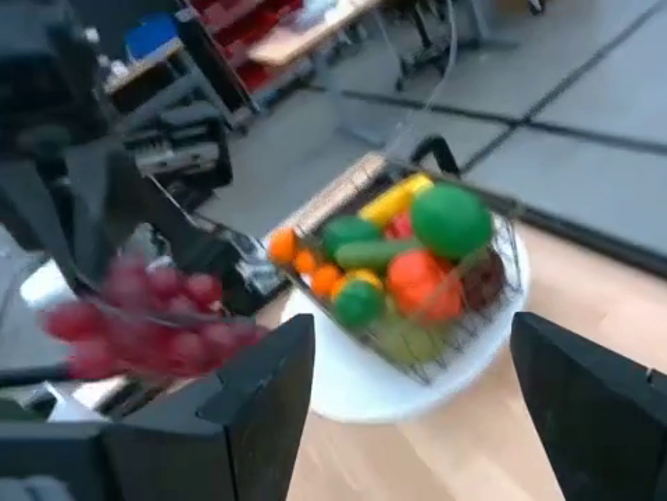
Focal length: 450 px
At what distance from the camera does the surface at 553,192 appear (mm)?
1784 millimetres.
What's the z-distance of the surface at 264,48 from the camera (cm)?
278.5 centimetres.
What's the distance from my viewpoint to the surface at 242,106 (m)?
4.337 metres.
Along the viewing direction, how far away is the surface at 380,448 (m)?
0.465 metres.
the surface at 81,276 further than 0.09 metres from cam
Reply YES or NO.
YES.
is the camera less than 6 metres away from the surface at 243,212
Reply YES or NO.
YES.
